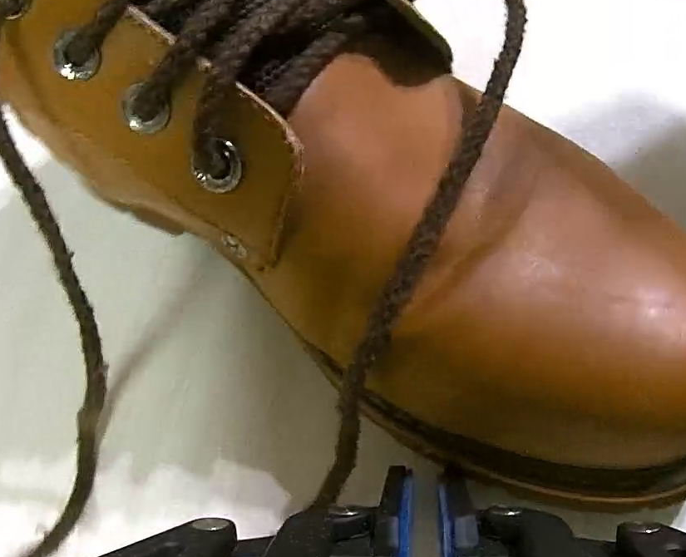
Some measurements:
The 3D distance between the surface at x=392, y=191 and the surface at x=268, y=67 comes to 1.5 inches.
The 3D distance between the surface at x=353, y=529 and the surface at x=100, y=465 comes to 5.0 inches.
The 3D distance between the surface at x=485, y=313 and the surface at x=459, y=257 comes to 0.5 inches.
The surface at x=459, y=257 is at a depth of 5.3 inches.
